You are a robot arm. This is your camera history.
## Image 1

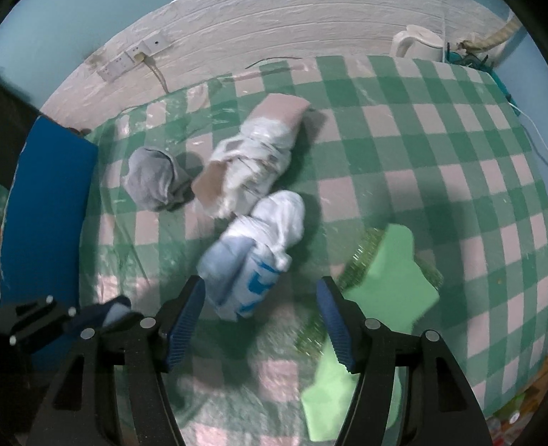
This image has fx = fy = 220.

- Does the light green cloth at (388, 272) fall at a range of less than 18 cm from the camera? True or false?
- True
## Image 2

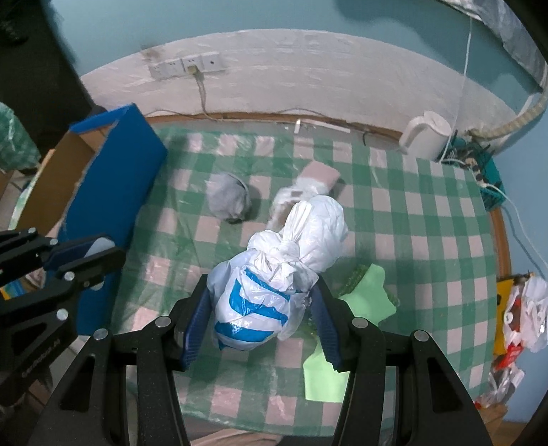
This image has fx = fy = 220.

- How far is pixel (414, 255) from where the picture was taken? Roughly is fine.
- 26 cm from the camera.
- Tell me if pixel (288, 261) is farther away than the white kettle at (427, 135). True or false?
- False
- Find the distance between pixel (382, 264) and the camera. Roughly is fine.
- Around 26 cm.
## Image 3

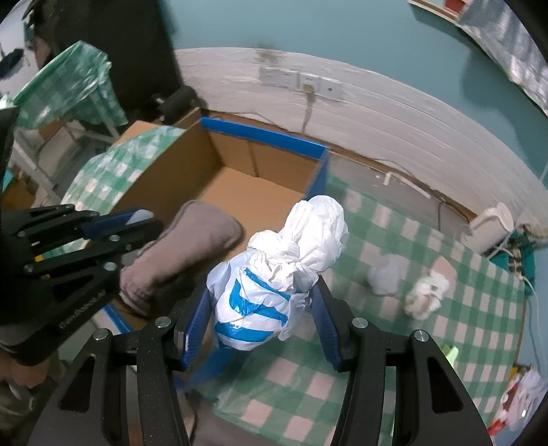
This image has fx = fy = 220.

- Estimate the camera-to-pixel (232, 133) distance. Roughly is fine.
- 31 cm, roughly.
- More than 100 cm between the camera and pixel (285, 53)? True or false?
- False
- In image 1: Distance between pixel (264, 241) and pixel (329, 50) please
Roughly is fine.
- 78 cm
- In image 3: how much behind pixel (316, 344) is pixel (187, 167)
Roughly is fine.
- Around 9 cm deeper.
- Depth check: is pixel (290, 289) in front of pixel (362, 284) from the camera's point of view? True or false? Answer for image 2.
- True
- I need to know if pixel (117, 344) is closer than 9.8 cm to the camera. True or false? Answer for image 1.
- True
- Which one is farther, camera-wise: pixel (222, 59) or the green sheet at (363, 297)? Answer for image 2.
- Pixel (222, 59), I'd say.
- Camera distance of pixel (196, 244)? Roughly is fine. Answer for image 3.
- About 28 cm from the camera.
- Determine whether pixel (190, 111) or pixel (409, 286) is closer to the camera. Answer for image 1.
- Closer: pixel (409, 286)
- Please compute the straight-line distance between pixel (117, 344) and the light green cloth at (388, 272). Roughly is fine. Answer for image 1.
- Just about 15 cm.
